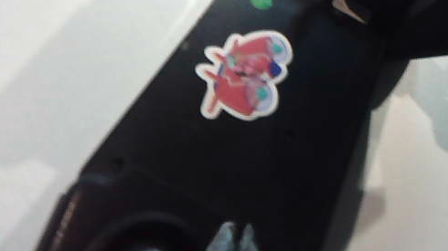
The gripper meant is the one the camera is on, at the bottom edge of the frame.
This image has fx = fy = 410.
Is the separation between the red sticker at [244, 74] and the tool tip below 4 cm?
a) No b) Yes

a

